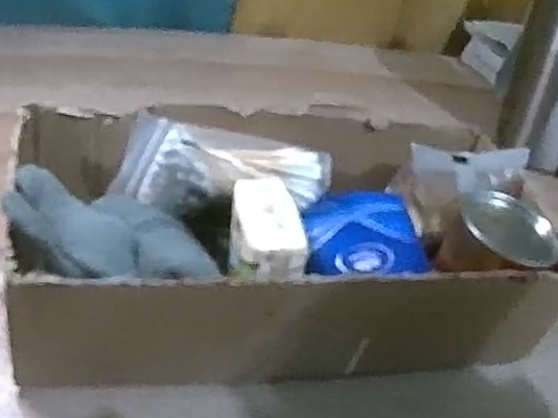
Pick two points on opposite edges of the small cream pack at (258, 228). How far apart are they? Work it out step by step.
Real span ≈ 2.9 cm
Opposite edges: (230, 228), (303, 228)
Span in pixels = 303 - 230 = 73 px
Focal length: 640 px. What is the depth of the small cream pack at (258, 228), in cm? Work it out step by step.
Depth = focal length * real span / span in pixels = 640 * 2.9 / 73 = 25.4 cm
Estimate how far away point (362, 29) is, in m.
0.59
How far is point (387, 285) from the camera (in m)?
0.24
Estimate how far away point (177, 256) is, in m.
0.25
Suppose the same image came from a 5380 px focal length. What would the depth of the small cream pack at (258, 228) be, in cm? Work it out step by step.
Depth = focal length * real span / span in pixels = 5380 * 2.9 / 73 = 213.7 cm
